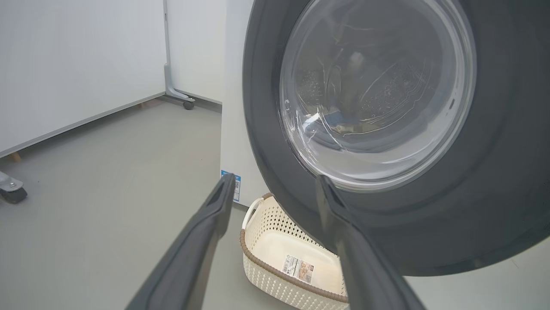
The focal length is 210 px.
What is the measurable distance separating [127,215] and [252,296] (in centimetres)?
43.8

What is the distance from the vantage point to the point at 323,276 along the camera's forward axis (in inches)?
21.43

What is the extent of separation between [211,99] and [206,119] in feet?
0.420

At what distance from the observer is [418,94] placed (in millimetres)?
398

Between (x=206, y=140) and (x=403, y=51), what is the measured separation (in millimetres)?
863

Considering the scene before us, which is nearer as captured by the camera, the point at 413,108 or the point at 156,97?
the point at 413,108

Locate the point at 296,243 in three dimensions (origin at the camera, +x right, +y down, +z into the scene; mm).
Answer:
(67, 274, 616)

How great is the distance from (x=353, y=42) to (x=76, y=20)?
0.963 meters

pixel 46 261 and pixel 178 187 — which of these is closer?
pixel 46 261

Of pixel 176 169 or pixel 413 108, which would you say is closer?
pixel 413 108

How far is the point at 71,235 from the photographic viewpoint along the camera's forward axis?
0.544m

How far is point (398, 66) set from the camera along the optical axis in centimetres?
39.0

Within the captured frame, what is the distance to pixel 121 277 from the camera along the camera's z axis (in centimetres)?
48.0

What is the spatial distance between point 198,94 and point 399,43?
1100 millimetres

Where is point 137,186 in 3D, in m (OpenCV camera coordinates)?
(-0.470, 0.126, 0.721)

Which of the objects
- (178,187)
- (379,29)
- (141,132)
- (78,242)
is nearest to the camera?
(379,29)

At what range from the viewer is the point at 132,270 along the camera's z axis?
49.9cm

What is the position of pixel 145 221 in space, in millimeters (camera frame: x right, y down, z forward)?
(-379, 213, 613)

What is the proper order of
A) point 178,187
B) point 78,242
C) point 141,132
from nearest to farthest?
point 78,242
point 178,187
point 141,132

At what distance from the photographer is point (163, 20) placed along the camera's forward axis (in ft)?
3.486

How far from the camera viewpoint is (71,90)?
2.630 feet

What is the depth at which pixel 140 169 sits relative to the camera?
2.594ft

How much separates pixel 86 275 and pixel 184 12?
1.125 m
